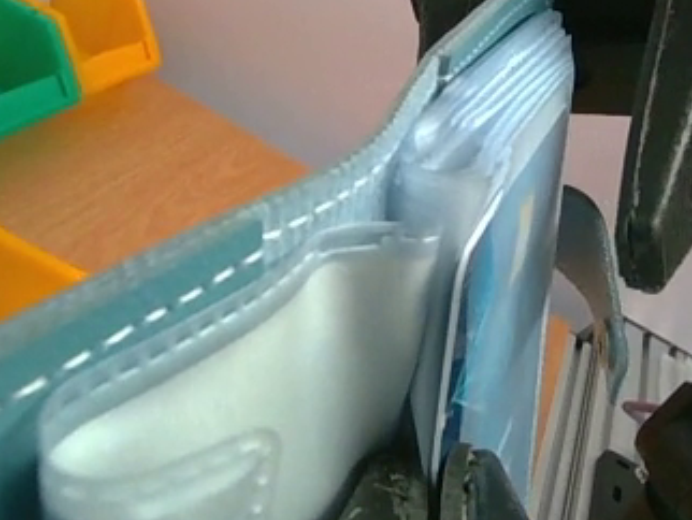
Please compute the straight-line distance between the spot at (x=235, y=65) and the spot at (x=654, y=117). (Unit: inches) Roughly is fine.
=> 30 in
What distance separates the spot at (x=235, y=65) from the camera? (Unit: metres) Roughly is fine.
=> 0.84 m
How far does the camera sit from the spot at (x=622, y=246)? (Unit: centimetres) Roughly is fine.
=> 11 cm
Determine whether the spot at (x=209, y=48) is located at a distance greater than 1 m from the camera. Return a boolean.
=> false
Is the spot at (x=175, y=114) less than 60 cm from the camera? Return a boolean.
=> false
